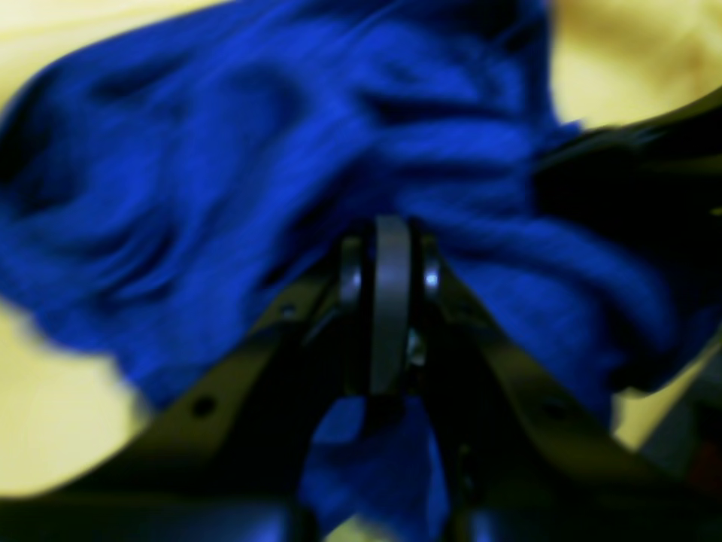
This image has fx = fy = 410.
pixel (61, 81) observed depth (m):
0.133
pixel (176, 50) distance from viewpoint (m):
0.142
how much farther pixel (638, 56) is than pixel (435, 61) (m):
0.041
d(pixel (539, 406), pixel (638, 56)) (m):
0.237
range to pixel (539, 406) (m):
0.059
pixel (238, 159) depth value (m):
0.141
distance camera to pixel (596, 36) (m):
0.201
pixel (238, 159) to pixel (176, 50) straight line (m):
0.042
